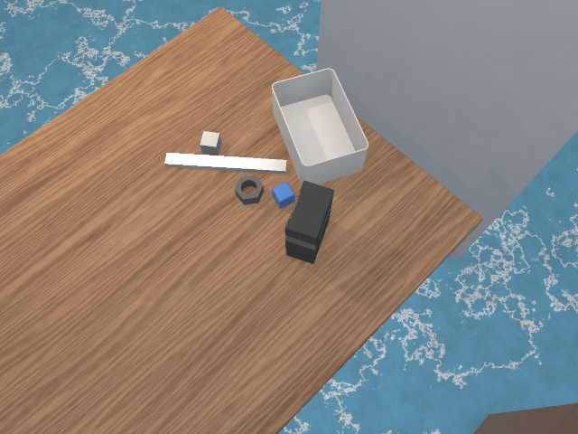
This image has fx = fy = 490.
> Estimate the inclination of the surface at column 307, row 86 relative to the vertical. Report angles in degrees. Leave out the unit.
0
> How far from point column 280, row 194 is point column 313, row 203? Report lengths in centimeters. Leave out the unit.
10.3
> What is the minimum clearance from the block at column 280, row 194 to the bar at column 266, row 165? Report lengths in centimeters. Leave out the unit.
2.6
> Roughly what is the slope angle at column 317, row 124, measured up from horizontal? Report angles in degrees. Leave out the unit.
0
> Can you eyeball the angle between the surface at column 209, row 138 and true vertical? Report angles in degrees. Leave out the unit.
90
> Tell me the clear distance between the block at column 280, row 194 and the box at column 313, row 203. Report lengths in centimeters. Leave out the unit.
2.0
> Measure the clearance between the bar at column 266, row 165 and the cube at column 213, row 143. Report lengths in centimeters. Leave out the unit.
0.6
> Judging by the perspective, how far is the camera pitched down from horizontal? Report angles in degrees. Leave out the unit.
66
